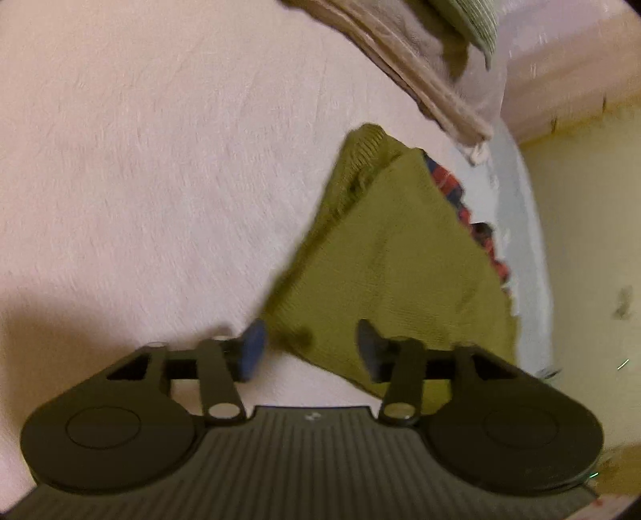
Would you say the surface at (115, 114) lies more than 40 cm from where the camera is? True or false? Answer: False.
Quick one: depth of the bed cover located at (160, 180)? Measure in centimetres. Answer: 16.6 cm.
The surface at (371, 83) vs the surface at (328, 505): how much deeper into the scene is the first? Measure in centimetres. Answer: 32.6 cm.
